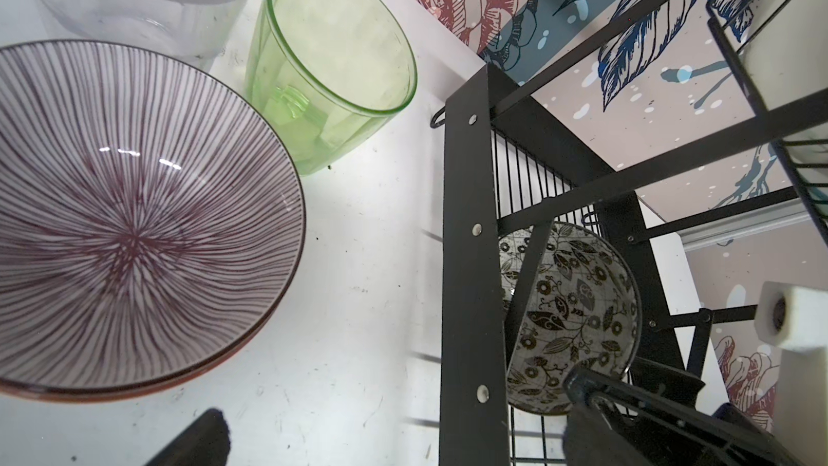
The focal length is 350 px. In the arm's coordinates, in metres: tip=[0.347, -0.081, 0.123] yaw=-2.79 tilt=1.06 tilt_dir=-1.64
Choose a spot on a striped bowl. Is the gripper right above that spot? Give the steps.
Striped bowl: at (89, 222)
Spot straight below the gripper: (259, 419)
Offset right in the image ≈ -0.086 m
Offset up in the image ≈ 0.067 m
Image right, in the arm's axes = (cos(yaw), sin(yaw)) = (cos(-2.79), sin(-2.79)) = (-0.939, -0.344)
Image up, in the arm's axes = (-sin(yaw), cos(yaw)) = (0.344, -0.939)
Move = offset right * image right + offset up * image up = -0.086 * (-0.939, -0.344) + 0.067 * (0.344, -0.939) = (0.104, -0.033) m
New position = tip + move = (0.347, -0.081) + (0.104, -0.033) = (0.451, -0.114) m
Distance to move = sqrt(0.104^2 + (-0.033)^2) = 0.109 m
Lined up (within 0.02 m)? 0.109 >= 0.02, so no
